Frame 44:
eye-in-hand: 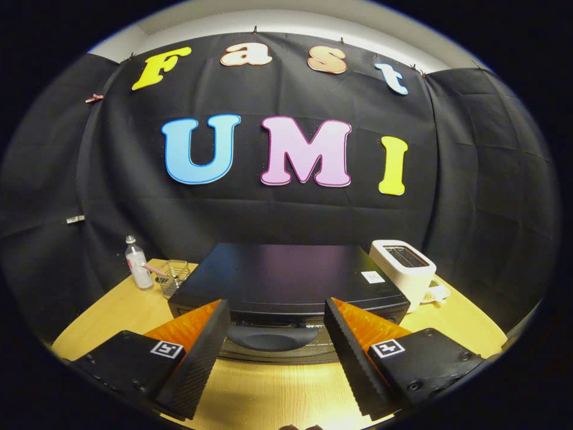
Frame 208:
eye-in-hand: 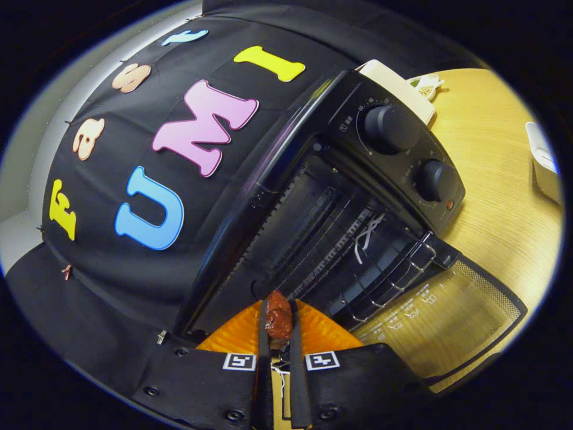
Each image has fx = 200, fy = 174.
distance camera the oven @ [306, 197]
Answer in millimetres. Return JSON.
{"value_mm": 352}

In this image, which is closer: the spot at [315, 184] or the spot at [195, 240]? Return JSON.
{"value": "spot at [315, 184]"}

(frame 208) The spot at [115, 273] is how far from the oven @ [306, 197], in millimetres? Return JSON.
{"value_mm": 1000}

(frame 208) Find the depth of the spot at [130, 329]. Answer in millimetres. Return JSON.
{"value_mm": 501}

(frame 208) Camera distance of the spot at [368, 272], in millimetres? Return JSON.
{"value_mm": 191}

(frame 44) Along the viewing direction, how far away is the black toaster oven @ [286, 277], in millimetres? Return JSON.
{"value_mm": 271}

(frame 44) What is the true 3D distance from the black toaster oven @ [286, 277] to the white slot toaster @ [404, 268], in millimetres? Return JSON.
{"value_mm": 277}

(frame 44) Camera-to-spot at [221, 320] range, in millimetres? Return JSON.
{"value_mm": 111}

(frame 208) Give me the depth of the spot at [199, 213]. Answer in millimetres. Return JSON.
{"value_mm": 674}

